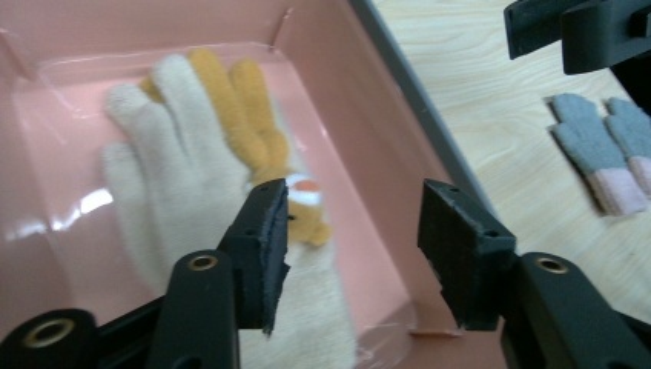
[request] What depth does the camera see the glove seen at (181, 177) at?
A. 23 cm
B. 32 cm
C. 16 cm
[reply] C
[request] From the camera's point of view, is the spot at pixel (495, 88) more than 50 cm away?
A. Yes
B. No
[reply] B
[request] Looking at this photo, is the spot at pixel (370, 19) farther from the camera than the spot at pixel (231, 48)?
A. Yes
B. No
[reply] B
